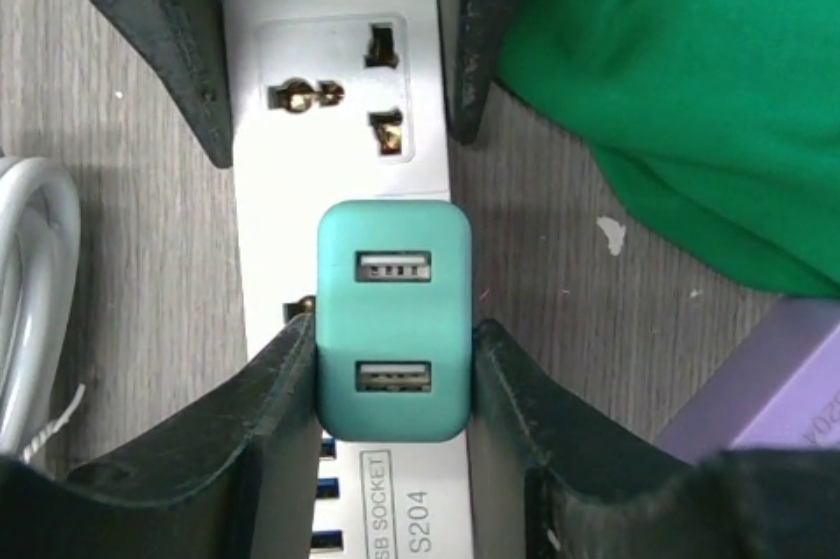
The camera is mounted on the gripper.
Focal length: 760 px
**For a loop over y counting down from height-1 in top-left-origin pixel coordinates, which is reached first, the plug seen at (x=393, y=321) or the white power strip seen at (x=332, y=14)?**
The plug.

**With y measured upward from the image's bottom edge, which of the white power strip seen at (x=332, y=14) or the plug seen at (x=393, y=321) comes first when sorting by y ascending?**
The plug.

